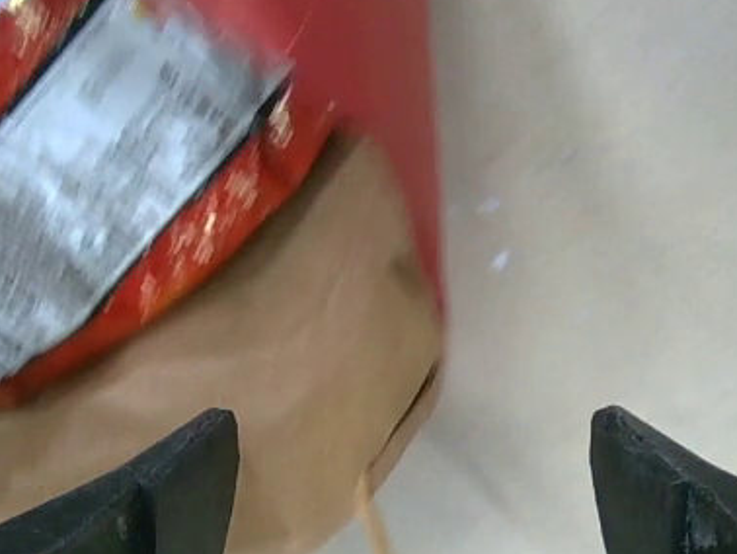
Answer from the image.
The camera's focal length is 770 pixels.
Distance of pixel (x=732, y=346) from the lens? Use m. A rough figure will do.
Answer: 0.27 metres
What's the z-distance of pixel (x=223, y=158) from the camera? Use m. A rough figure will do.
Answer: 0.23 metres
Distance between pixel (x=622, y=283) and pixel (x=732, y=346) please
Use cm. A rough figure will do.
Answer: 5 centimetres
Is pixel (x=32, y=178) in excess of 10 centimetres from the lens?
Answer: yep
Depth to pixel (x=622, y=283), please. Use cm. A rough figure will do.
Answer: 28 centimetres
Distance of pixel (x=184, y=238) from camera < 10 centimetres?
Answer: nope
